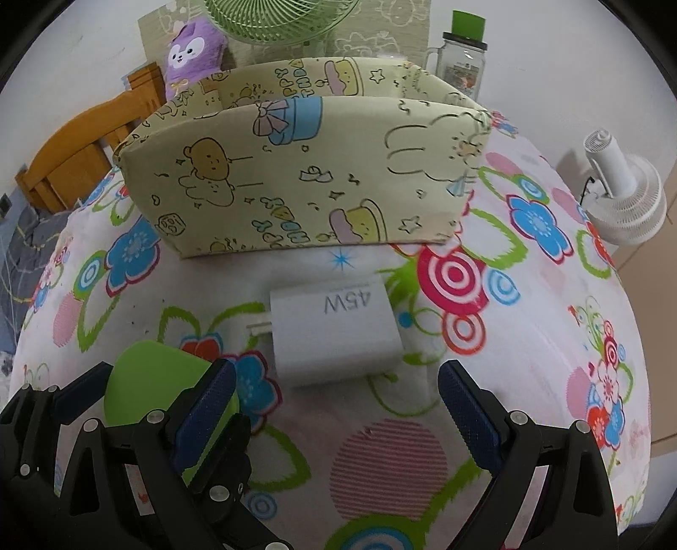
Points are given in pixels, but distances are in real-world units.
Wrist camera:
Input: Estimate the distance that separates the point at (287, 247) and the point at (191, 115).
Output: 13.8 cm.
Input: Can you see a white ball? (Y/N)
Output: N.
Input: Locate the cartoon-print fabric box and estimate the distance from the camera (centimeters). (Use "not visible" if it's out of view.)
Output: (305, 181), 11.5 cm
